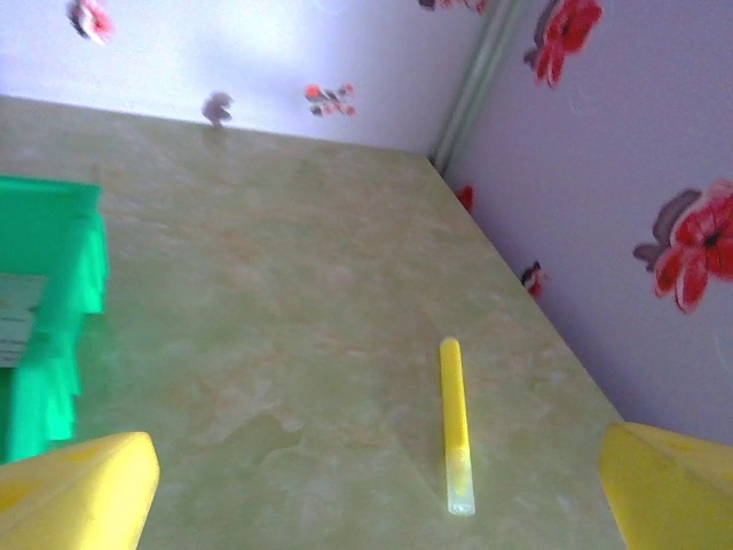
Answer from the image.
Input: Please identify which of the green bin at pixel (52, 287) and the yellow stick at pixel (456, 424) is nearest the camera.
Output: The green bin
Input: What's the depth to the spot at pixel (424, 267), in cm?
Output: ~44.2 centimeters
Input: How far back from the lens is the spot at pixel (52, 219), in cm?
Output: ~26.7 centimeters
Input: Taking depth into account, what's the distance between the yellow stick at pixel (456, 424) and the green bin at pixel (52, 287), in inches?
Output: ~9.6 inches
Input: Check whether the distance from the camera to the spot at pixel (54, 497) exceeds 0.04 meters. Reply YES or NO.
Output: YES
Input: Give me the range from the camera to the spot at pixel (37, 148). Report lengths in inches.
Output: ~16.2 inches
